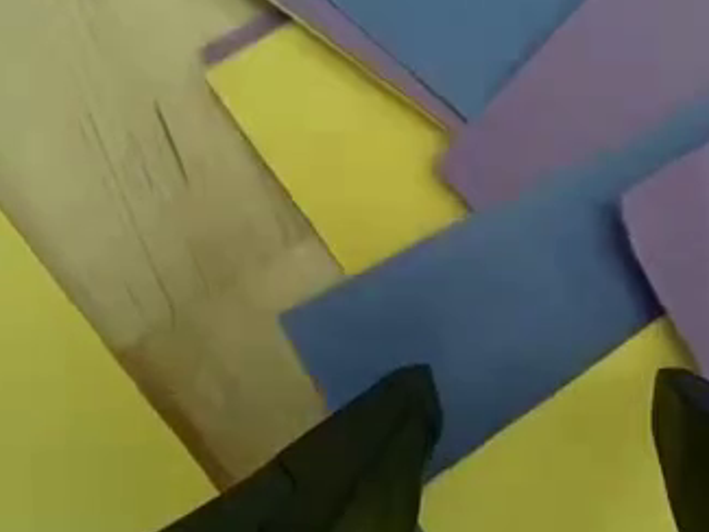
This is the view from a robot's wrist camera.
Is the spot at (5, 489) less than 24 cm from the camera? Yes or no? Yes.
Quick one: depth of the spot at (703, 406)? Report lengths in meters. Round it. 0.08
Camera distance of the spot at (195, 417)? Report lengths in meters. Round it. 0.10
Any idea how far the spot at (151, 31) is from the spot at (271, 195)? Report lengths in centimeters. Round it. 3
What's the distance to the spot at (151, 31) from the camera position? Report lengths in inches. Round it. 4
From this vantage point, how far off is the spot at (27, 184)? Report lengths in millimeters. 104
